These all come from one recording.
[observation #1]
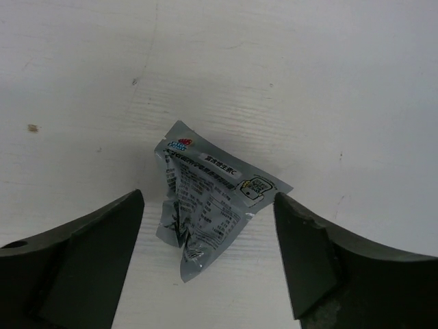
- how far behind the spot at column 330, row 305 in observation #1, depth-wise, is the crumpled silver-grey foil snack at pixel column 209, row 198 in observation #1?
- 91 mm
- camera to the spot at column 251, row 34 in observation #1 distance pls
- 174 mm
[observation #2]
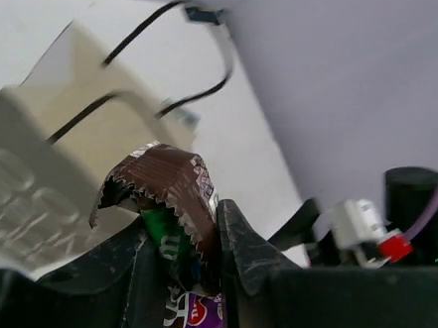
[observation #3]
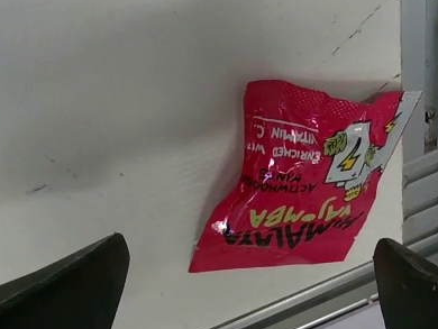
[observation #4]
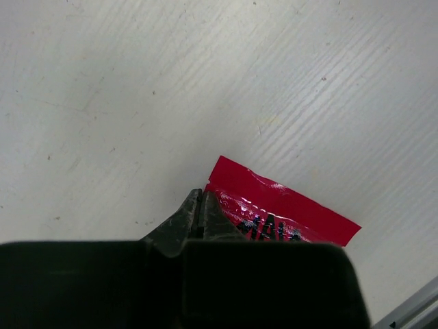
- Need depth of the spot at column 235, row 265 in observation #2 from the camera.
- 84 mm
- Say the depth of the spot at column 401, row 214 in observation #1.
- 210 mm
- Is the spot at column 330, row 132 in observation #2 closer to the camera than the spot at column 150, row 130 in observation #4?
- No
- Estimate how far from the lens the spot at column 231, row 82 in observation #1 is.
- 178 mm
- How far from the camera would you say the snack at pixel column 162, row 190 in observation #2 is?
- 109 mm
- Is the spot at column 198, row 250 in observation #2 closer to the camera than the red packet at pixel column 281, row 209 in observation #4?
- Yes
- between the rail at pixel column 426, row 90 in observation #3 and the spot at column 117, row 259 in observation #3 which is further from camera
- The rail at pixel column 426, row 90 in observation #3
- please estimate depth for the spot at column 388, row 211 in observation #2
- 427 mm
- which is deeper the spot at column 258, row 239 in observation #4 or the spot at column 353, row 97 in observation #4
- The spot at column 258, row 239 in observation #4
